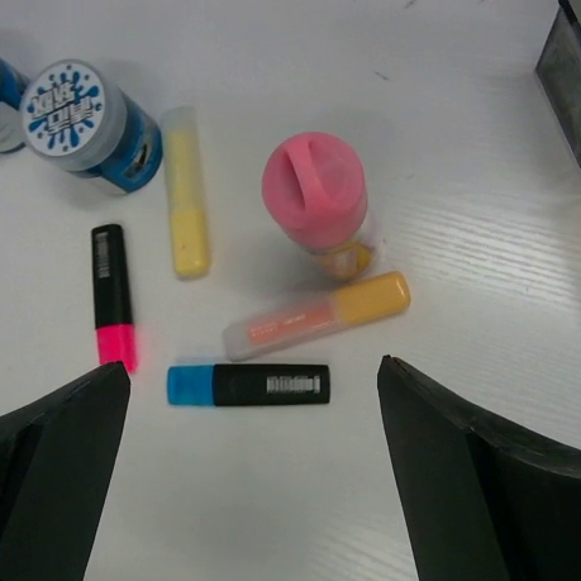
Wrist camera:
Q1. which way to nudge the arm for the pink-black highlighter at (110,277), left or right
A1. It's left for the pink-black highlighter at (110,277).

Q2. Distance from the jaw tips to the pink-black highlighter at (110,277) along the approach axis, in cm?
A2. Around 15 centimetres to go.

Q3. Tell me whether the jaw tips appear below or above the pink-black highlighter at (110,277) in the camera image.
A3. The jaw tips appear below the pink-black highlighter at (110,277) in the camera image.

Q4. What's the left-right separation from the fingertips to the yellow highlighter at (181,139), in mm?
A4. 54 millimetres to the left to line up with the yellow highlighter at (181,139).

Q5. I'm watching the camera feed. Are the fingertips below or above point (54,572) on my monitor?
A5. In the photo, the fingertips are above point (54,572).

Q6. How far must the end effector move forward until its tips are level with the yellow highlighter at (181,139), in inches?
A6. 9 inches ahead.

